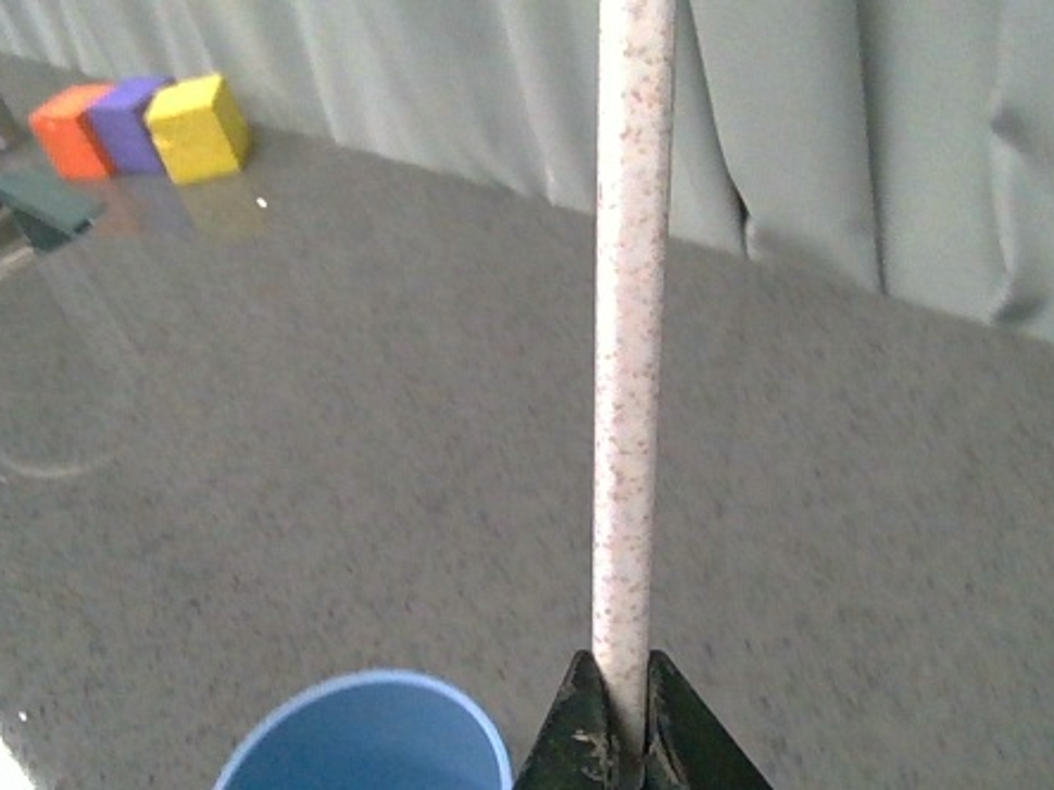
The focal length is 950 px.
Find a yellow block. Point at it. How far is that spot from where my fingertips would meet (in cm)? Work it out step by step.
Where the fingertips would meet: at (591, 681), depth ≈ 10.0 cm
Yellow block: at (196, 124), depth ≈ 78.6 cm
Forward = object depth − fingertip depth = 78.6 − 10.0 = 68.6 cm
Right of the fingertips ≈ -27.6 cm
Down from the fingertips ≈ -30.9 cm
Distance = √(forward² + right² + down²) = √(68.6² + (-27.6)² + (-30.9)²) = 80.1 cm
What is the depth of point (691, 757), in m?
0.081
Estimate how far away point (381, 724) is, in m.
0.252
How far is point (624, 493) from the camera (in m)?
0.085
